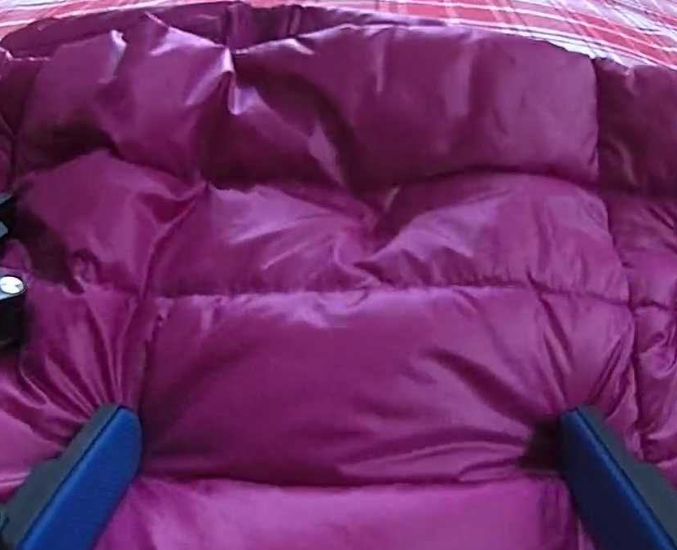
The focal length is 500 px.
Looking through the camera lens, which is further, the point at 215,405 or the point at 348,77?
the point at 348,77

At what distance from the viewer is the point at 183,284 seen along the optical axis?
121 millimetres

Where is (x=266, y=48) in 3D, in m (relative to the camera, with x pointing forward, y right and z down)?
(0.150, -0.023, -0.074)

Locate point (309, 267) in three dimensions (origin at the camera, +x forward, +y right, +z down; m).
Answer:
(0.120, -0.007, -0.002)

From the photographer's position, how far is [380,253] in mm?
122

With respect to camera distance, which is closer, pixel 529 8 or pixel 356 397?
pixel 356 397

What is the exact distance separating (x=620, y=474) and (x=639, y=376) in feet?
0.110

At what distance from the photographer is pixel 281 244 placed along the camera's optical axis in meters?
0.126

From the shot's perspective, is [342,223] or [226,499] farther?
[342,223]

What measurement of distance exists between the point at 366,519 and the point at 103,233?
9.6cm

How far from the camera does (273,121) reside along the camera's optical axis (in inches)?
5.69

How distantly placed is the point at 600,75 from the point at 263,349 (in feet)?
0.455

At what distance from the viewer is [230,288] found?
0.119 metres

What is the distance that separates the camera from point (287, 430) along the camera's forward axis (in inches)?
3.86

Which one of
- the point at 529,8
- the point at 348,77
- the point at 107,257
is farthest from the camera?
the point at 529,8

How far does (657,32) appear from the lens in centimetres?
38.9

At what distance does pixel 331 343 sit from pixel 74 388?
62 millimetres

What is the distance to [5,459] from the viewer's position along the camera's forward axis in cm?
9.1

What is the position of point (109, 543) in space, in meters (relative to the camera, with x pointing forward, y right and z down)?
(0.084, -0.047, 0.055)

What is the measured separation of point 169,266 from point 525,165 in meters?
0.103

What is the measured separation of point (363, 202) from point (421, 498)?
8.2cm

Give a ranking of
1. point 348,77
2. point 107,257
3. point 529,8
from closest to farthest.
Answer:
point 107,257, point 348,77, point 529,8

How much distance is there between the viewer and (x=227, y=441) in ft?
0.326
